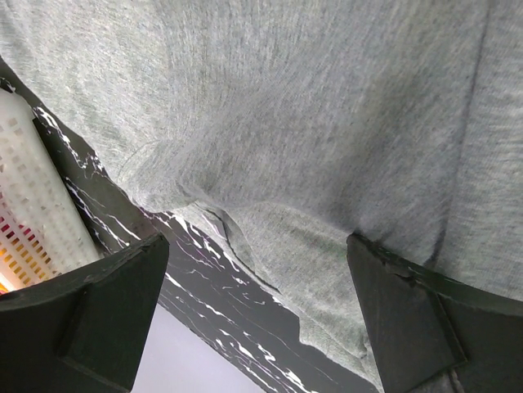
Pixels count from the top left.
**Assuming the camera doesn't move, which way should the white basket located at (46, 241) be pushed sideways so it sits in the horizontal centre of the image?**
right

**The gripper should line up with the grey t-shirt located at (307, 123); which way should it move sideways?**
right

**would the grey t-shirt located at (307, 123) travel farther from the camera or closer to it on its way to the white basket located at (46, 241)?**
farther

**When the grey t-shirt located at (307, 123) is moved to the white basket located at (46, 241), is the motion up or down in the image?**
down

